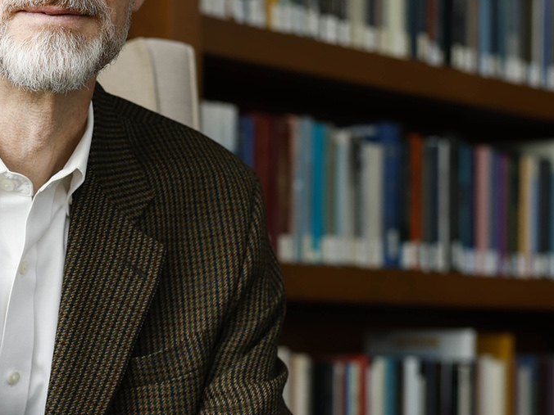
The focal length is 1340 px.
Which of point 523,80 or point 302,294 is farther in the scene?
point 523,80

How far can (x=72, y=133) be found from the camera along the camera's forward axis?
1.35 m

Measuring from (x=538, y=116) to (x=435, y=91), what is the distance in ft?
1.13

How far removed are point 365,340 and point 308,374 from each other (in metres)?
0.55

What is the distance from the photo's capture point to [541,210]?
2.91 metres

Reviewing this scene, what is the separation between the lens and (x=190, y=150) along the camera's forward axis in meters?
1.45

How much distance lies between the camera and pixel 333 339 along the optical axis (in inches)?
112

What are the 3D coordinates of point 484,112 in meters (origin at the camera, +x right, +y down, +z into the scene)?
(0.44, -0.20, 2.86)

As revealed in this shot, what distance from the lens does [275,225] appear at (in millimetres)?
2336

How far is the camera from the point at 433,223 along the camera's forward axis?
105 inches

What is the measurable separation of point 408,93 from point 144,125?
1.18 m

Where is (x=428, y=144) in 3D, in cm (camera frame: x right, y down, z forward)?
(30, -12, 266)

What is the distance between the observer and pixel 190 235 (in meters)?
1.37

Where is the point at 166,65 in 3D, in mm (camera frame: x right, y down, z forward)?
(-144, -186, 1743)

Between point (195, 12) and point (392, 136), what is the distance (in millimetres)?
577

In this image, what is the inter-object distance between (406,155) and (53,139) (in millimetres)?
1373

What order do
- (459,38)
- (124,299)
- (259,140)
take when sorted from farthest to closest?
(459,38) → (259,140) → (124,299)

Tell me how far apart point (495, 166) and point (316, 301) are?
1.90 ft

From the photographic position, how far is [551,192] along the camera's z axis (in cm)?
293

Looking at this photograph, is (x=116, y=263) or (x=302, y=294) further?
(x=302, y=294)

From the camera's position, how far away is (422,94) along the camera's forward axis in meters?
2.58

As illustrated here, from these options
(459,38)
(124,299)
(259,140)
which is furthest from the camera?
(459,38)

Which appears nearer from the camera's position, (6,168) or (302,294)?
(6,168)
